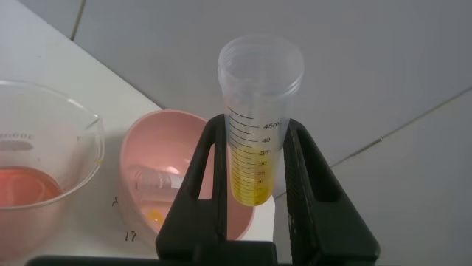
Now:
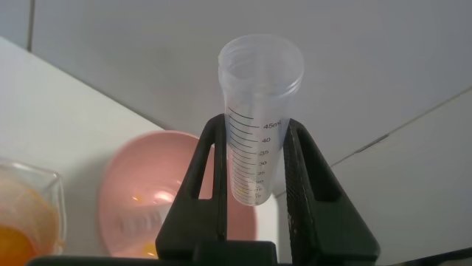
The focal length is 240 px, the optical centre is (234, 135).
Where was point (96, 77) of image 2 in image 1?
[124, 67]
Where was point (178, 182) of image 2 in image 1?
[186, 160]
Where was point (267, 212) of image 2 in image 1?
[266, 211]
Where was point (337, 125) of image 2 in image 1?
[333, 127]
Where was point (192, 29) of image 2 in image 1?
[211, 30]
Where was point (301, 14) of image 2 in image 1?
[303, 22]
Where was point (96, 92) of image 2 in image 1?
[121, 81]
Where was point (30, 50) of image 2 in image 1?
[73, 40]
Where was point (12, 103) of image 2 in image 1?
[54, 78]
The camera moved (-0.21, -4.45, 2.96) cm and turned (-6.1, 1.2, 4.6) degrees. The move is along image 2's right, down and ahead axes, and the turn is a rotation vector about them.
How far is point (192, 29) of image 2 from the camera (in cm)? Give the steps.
Same point in image 1: (211, 30)
Lens distortion: small
Corrected for the turn = (211, 30) rotated by (6.1, -1.2, -4.6) degrees = (195, 0)
Parallax in y = 0 - 29 = -29 px
Pixels from centre = 0 - 135 = -135 px
Depth = (focal length * move down - pixels from centre * move ahead) / parallax = (240 * (-4.45) - (-135) * 2.96) / (-29) = (-1068 - (-399.6)) / (-29) = -668.4 / (-29) = 23.0 cm
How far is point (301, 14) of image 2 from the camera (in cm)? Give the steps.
Same point in image 1: (303, 22)
Lens distortion: small
Corrected for the turn = (303, 22) rotated by (6.1, -1.2, -4.6) degrees = (291, -16)
Parallax in y = -16 - 14 = -30 px
Pixels from centre = -16 - 135 = -151 px
Depth = (focal length * move down - pixels from centre * move ahead) / parallax = (240 * (-4.45) - (-151) * 2.96) / (-30) = (-1068 - (-446.96)) / (-30) = -621.04 / (-30) = 20.7 cm
